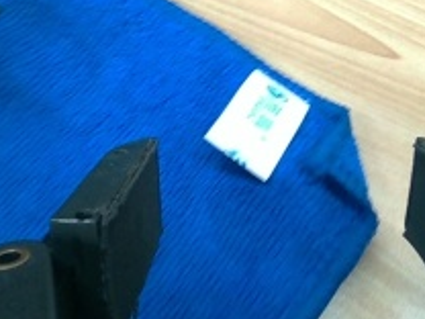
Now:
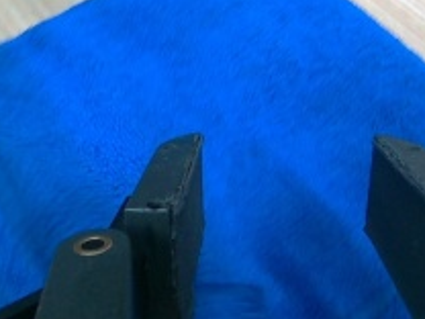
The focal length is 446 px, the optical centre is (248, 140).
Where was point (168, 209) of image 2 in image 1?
on the gripper
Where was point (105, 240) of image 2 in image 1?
on the gripper
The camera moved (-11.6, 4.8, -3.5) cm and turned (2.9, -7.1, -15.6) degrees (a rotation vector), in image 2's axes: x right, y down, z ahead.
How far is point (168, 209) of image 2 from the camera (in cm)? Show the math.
In image 1: it moves with the camera, so can't triangulate
Estimated depth ≈ 7.0 cm
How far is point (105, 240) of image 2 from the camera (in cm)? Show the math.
In image 1: it moves with the camera, so can't triangulate
Estimated depth ≈ 6.7 cm
